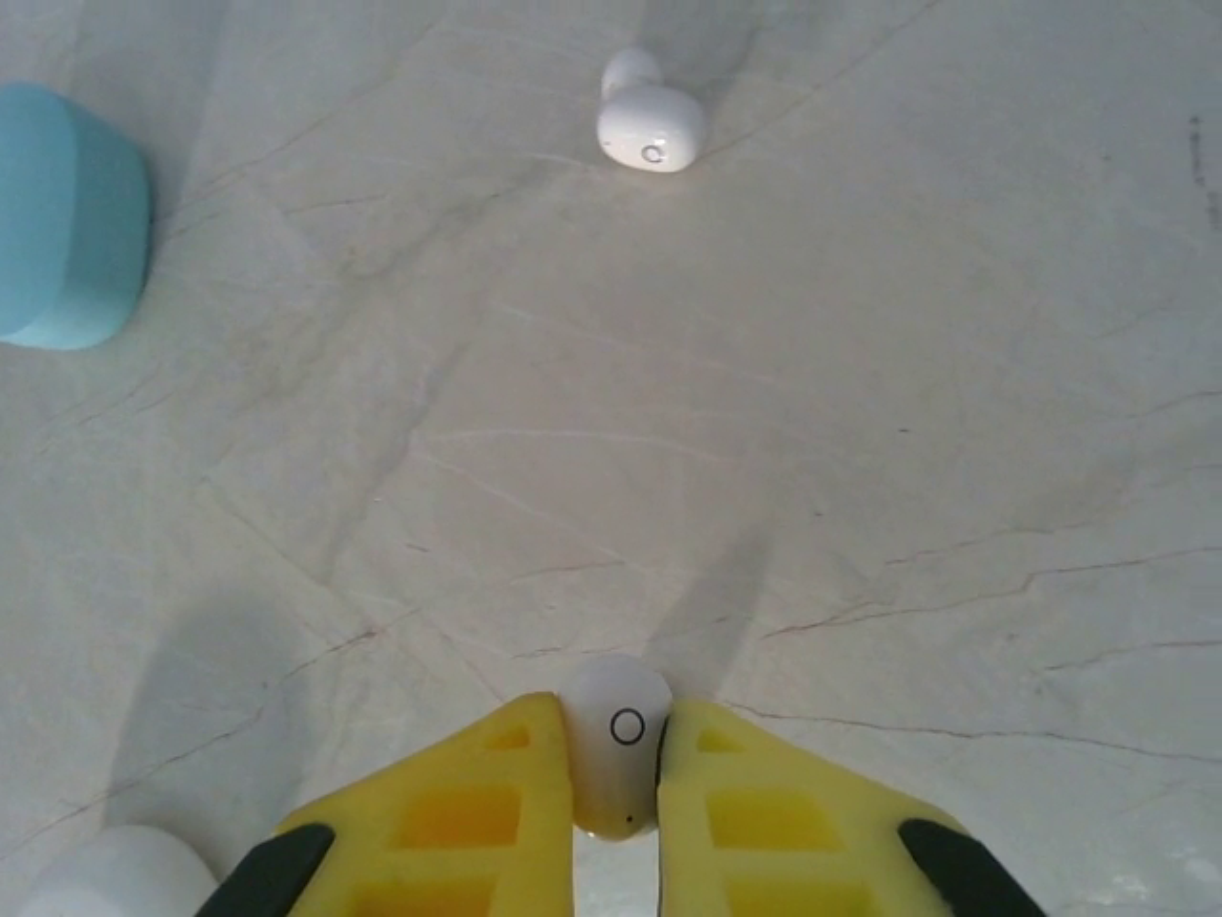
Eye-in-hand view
- the white earbud at (x=652, y=125) est. width (metres): 0.017
- lens-to-white earbud at (x=652, y=125) distance (metres): 0.144
